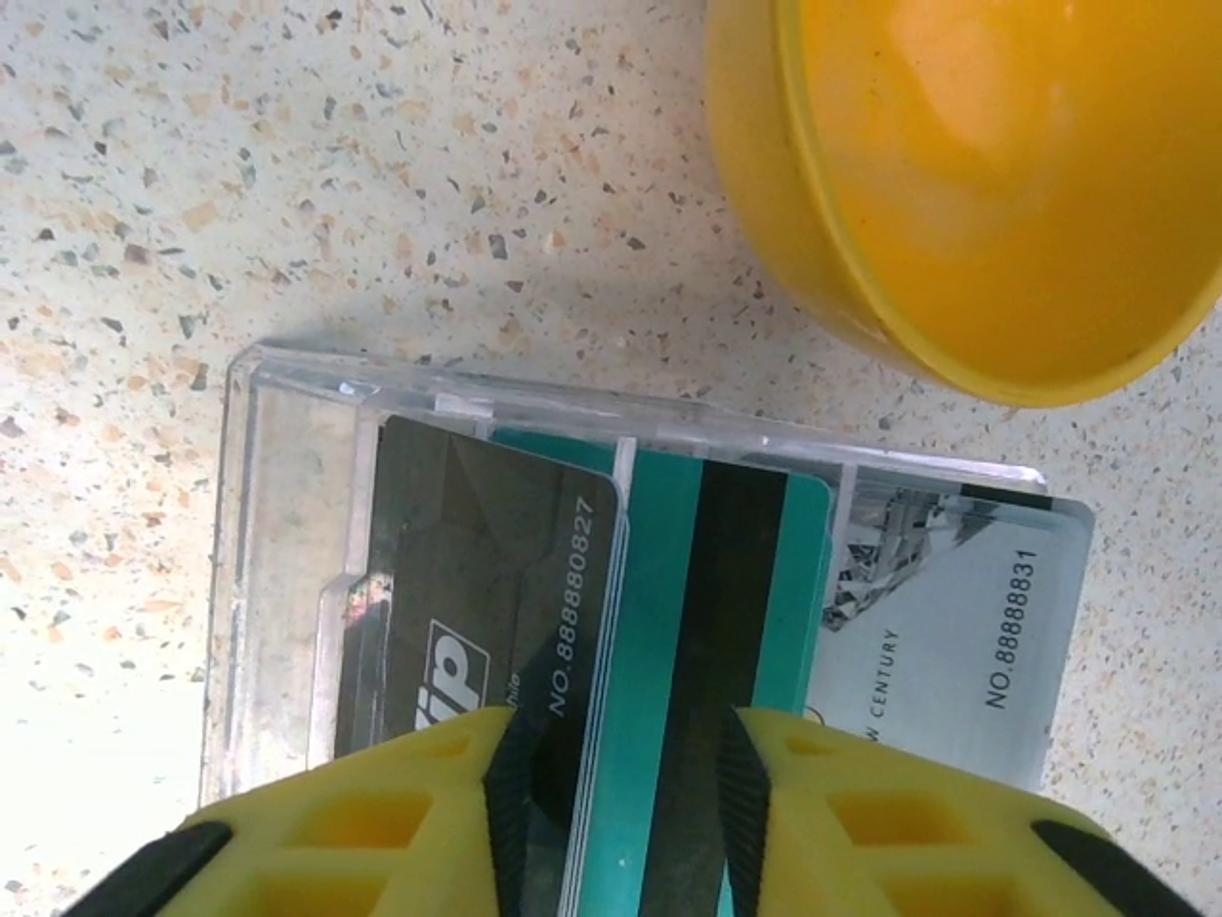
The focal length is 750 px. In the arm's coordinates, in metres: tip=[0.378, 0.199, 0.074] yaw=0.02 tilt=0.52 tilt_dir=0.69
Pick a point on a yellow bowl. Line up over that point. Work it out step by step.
Yellow bowl: at (978, 182)
Where the gripper would land: (493, 599)
Offset right in the picture ≈ 0.108 m
Offset up in the picture ≈ 0.085 m
Picture right, in the arm's axes = (cos(yaw), sin(yaw)) = (cos(0.02), sin(0.02)) = (1.000, 0.020)
Picture up, in the arm's axes = (-sin(yaw), cos(yaw)) = (-0.020, 1.000)
Move = offset right * picture right + offset up * picture up = 0.108 * (1.000, 0.020) + 0.085 * (-0.020, 1.000) = (0.106, 0.087) m
New position = tip + move = (0.378, 0.199) + (0.106, 0.087) = (0.484, 0.286) m
Distance to move = sqrt(0.106^2 + 0.087^2) = 0.137 m
Lined up before moving (within 0.02 m)? 0.137 >= 0.02, so no
